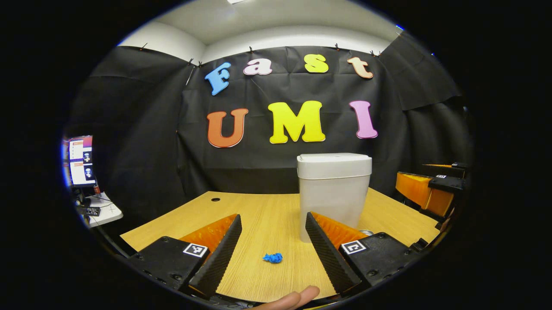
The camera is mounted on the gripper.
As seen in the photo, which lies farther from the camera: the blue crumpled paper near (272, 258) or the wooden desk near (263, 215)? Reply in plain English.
Of the blue crumpled paper near (272, 258) and the wooden desk near (263, 215), the camera is farther from the wooden desk.
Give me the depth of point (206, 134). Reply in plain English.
From the viewpoint of this photo, point (206, 134) is 813 millimetres away.
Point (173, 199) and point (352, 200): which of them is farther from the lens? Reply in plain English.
Of the two, point (173, 199) and point (352, 200), the farther is point (173, 199).
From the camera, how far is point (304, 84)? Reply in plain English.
Looking through the camera, point (304, 84) is about 782 millimetres away.
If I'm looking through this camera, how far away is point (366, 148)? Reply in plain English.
The z-distance from the camera to point (366, 148) is 735 millimetres.
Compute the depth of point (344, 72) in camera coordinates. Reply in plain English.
Point (344, 72) is at a depth of 720 millimetres.
